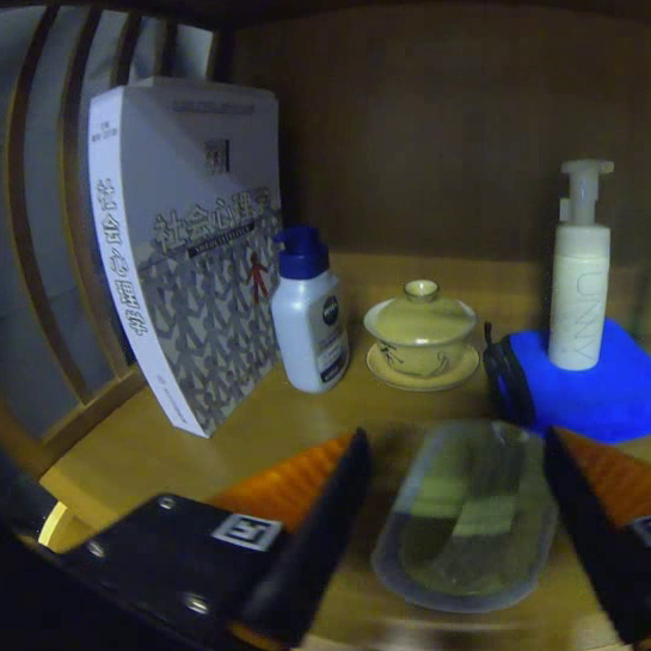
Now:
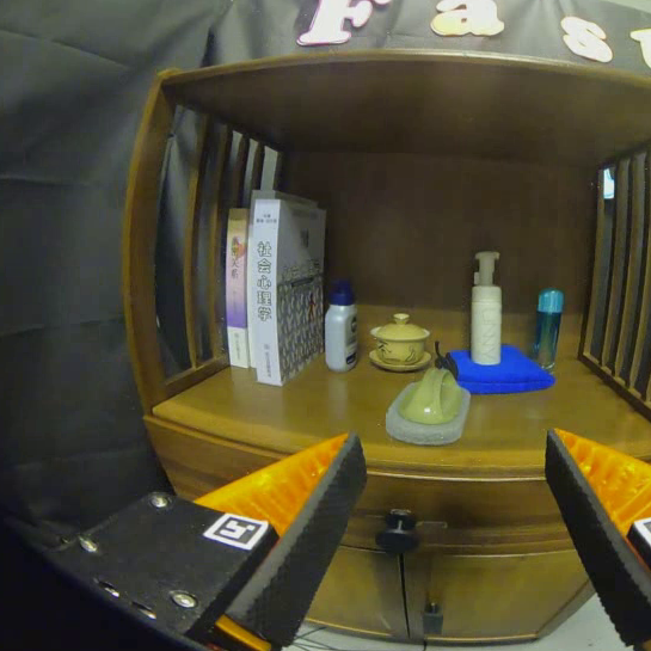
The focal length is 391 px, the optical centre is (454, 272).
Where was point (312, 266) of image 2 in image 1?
[249, 203]
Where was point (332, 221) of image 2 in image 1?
[292, 114]
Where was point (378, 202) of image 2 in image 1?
[377, 78]
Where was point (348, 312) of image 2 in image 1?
[314, 291]
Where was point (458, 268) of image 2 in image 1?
[526, 189]
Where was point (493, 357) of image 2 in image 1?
[590, 357]
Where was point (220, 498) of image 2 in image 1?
on the gripper
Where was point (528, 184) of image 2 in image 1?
[643, 51]
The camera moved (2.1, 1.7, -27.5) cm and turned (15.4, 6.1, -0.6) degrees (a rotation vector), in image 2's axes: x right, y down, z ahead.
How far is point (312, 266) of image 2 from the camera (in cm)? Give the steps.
In image 1: (249, 203)
Lens distortion: too large to triangulate
Depth by eye ~ 51.6 cm
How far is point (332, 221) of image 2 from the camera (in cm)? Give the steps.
In image 1: (292, 114)
Lens distortion: too large to triangulate
Depth by eye ~ 61.2 cm
